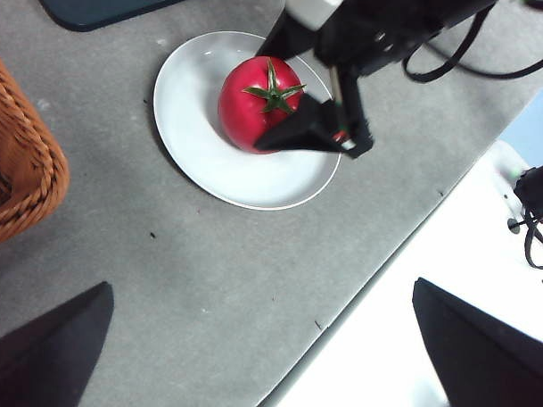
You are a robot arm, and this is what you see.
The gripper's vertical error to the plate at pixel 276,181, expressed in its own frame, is 5.3 cm down.
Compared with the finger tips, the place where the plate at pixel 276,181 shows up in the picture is higher.
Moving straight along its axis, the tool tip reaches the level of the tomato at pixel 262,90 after 23.6 cm.
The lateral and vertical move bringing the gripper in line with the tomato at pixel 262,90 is 0.3 cm left and 3.4 cm up.
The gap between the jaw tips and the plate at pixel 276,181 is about 26.4 cm.
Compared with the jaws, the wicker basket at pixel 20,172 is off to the left.
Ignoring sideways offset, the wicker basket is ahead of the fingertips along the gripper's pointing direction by 15.6 cm.
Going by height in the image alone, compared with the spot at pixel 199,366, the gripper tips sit higher.
